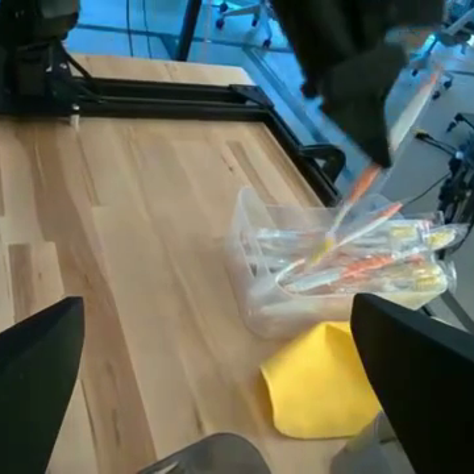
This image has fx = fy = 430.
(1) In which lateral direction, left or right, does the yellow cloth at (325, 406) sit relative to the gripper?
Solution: right
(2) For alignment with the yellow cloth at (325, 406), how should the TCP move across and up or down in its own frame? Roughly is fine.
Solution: 11 cm to the right / 21 cm down
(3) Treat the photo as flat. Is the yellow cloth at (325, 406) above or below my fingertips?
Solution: below
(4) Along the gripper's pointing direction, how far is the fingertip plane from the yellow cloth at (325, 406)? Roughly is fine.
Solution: 20 cm
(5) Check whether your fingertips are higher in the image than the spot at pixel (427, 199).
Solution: no
